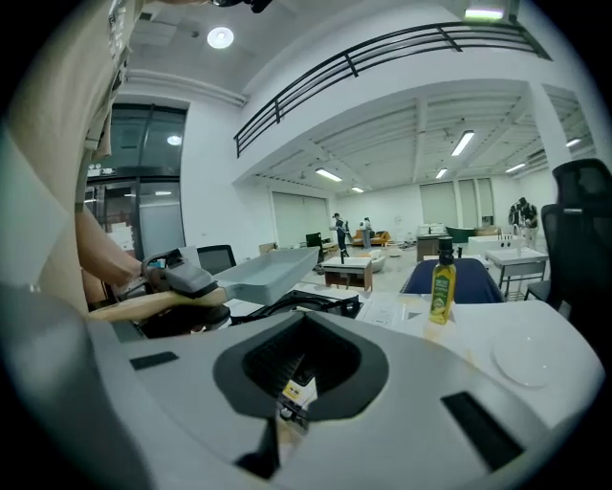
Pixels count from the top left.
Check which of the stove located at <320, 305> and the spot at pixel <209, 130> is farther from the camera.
the spot at pixel <209, 130>
